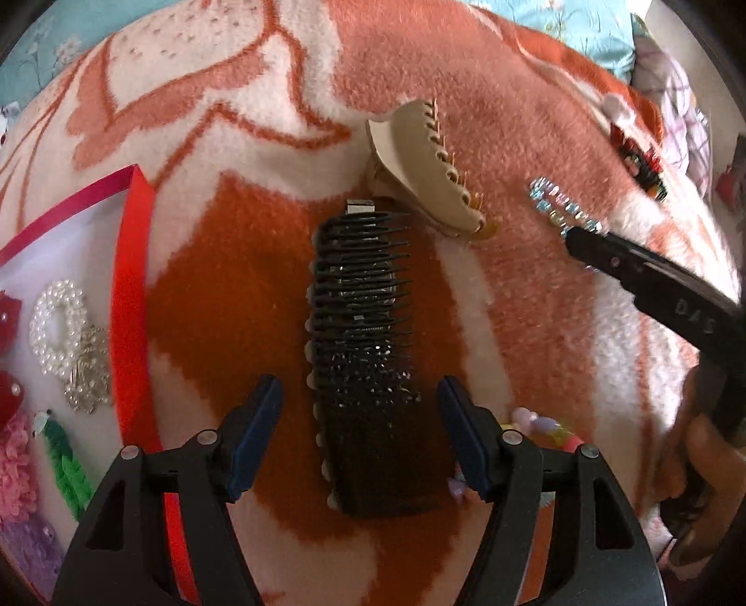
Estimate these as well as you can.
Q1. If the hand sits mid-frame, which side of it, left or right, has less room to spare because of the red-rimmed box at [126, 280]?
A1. left

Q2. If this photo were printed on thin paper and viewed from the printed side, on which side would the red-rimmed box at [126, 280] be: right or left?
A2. left

